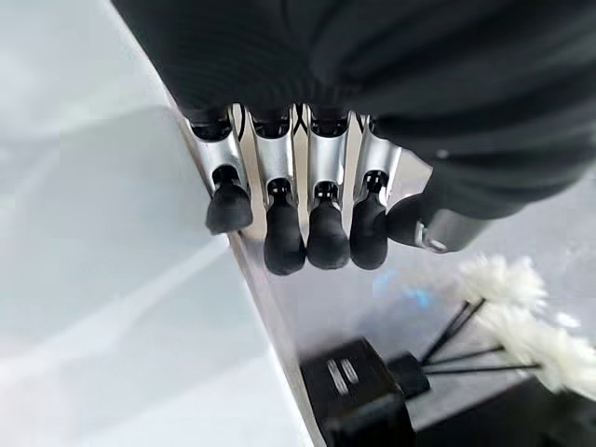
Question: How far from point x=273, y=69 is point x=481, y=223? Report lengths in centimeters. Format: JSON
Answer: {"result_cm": 7.5}

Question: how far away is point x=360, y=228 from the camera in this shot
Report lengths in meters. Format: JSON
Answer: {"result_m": 0.127}

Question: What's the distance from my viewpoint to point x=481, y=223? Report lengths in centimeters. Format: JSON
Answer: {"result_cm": 9.0}

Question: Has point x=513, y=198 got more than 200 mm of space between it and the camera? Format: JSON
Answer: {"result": false}

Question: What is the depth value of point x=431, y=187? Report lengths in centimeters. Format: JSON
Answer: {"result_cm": 9.5}

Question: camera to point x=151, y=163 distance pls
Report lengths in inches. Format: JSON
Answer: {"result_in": 4.9}

